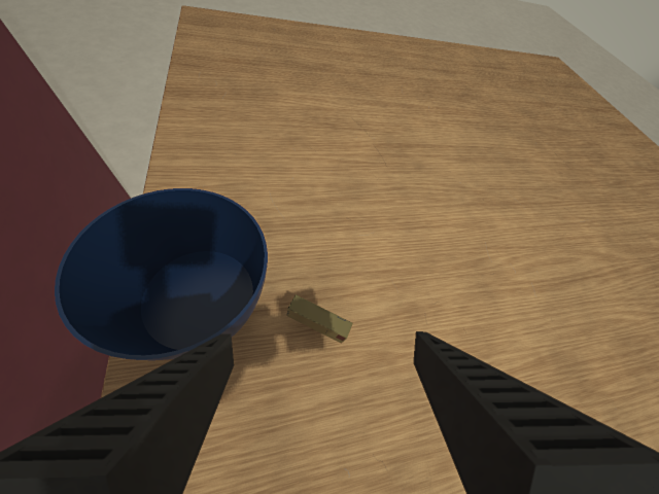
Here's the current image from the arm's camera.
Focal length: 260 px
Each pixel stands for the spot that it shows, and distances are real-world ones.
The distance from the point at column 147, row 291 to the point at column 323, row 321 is 0.16 m.
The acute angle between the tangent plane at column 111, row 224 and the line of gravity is 6 degrees.
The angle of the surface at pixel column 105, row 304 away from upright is 11 degrees.
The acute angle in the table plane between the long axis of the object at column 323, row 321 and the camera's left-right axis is 24 degrees.
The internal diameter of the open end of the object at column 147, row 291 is 0.12 m.
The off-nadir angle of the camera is 32 degrees.
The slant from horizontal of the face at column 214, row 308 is 0 degrees.
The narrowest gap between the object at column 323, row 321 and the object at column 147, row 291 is 0.03 m.
